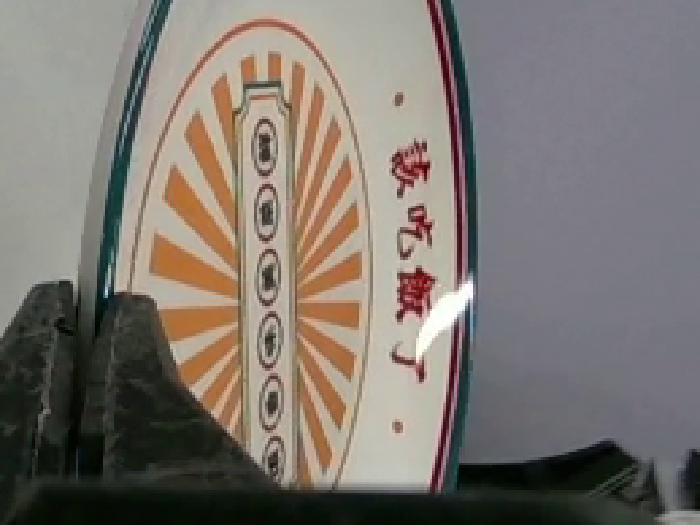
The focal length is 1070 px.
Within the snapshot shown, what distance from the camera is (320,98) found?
0.242 m

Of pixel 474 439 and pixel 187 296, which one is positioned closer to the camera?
pixel 187 296

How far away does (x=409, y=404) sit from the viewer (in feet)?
0.965

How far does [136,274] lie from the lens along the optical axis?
0.179m

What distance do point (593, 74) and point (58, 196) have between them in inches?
13.39

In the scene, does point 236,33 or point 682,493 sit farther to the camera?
point 682,493

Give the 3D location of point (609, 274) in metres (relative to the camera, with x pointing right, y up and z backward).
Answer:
(0.146, -0.006, -0.654)

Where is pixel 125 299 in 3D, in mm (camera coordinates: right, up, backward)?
(-29, -5, -137)

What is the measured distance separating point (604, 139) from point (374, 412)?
1.302 ft

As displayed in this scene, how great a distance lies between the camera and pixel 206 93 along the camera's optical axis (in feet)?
0.645

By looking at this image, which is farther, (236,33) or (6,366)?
(236,33)

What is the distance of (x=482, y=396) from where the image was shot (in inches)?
27.56

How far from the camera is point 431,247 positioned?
0.298 m

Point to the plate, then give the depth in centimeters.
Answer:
(293,188), 23.5 centimeters

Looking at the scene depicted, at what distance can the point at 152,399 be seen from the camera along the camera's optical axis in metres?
0.100

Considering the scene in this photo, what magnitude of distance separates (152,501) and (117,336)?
87 millimetres

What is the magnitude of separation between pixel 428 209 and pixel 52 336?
0.186 meters

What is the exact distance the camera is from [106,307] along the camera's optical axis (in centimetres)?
13.2
